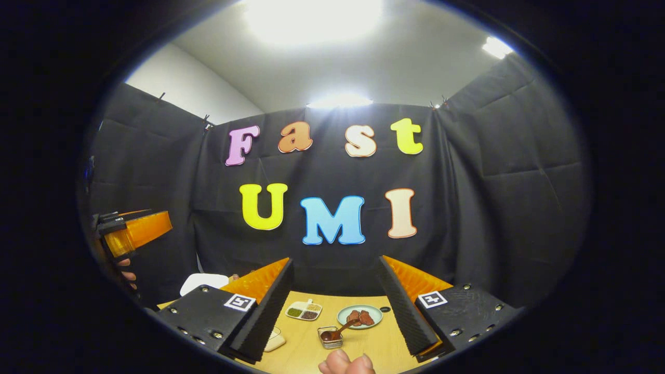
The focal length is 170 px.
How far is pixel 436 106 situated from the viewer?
91.6 cm

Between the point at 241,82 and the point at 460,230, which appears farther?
the point at 241,82

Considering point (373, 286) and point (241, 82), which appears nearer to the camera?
point (373, 286)

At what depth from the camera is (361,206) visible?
0.875 metres

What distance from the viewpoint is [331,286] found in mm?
818

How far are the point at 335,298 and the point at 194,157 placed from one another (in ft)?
4.742

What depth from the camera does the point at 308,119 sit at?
998 mm

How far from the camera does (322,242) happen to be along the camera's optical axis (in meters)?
0.869

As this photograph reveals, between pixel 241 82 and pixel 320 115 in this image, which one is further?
pixel 241 82

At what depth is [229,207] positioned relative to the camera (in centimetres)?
92.8

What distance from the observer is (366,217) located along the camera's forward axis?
0.861 meters

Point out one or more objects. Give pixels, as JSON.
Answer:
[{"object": "white rice cooker", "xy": [202, 280]}, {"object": "pale wooden counter", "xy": [363, 340]}, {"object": "small square chopstick holder", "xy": [331, 337]}]

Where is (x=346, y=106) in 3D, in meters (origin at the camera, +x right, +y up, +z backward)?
(0.087, 0.638, -0.998)

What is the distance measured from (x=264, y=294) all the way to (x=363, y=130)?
1.021 m

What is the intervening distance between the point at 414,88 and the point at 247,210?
303.0cm

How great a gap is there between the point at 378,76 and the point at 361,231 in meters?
2.509

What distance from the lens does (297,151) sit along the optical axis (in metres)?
0.960

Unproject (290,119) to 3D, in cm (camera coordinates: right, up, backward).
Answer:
(-29.3, 54.0, -101.4)
